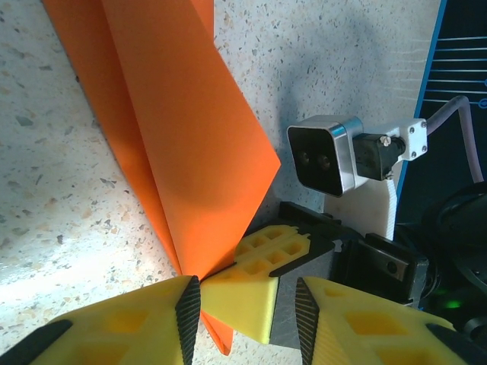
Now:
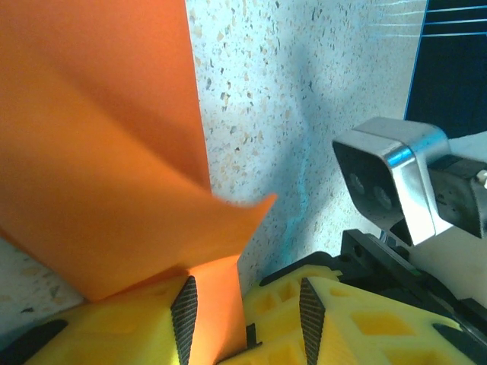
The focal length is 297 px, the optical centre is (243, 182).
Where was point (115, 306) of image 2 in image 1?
on the gripper
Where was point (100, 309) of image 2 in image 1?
on the gripper
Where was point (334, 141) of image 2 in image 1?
moved
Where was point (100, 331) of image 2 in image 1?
on the gripper
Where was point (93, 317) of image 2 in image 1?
on the gripper
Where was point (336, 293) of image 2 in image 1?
on the gripper
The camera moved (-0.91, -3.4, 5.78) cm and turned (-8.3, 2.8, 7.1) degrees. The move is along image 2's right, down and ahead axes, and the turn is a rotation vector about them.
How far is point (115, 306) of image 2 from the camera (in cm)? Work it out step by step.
Match in image 1: it moves with the camera, so can't triangulate
Depth: about 6.9 cm
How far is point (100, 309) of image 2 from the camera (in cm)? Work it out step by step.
Match in image 1: it moves with the camera, so can't triangulate
Depth: about 6.8 cm
